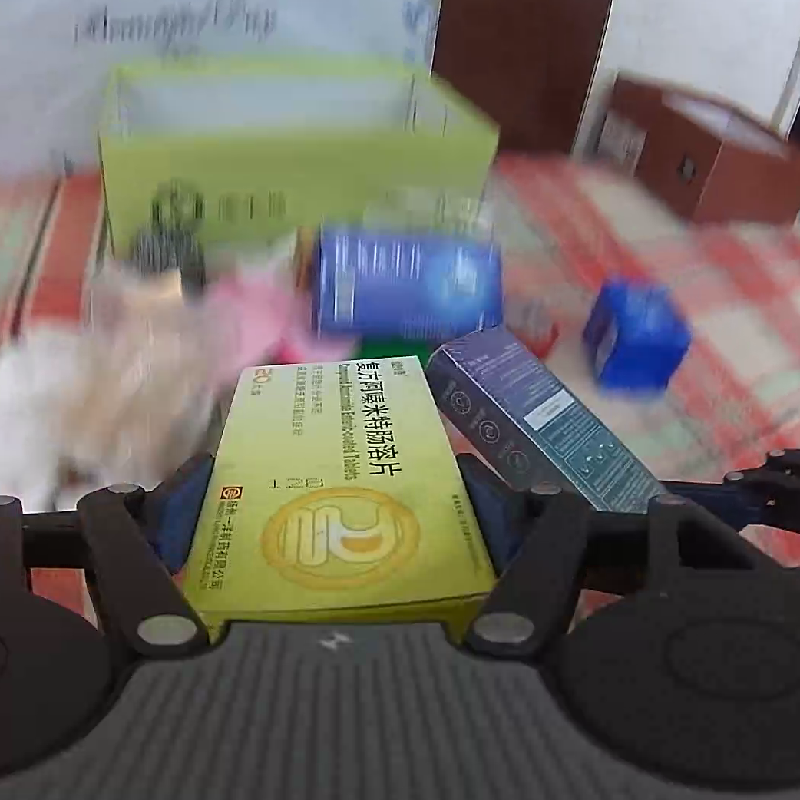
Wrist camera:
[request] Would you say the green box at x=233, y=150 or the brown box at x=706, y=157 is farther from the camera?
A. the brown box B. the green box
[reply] A
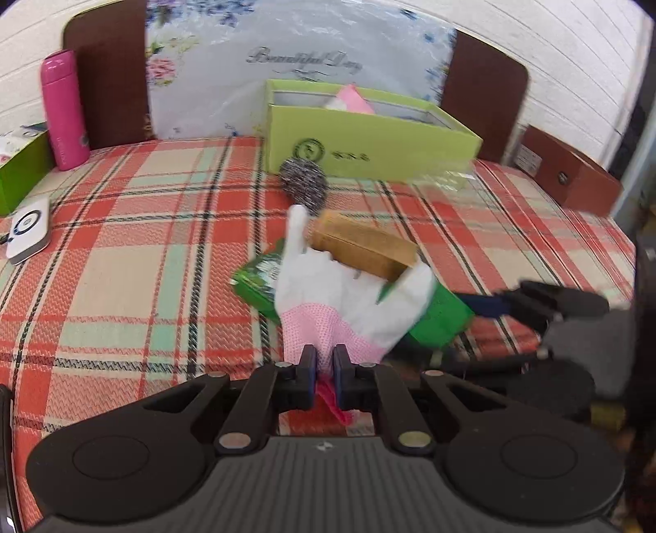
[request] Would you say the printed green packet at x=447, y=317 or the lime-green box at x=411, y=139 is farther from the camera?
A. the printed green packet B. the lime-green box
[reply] B
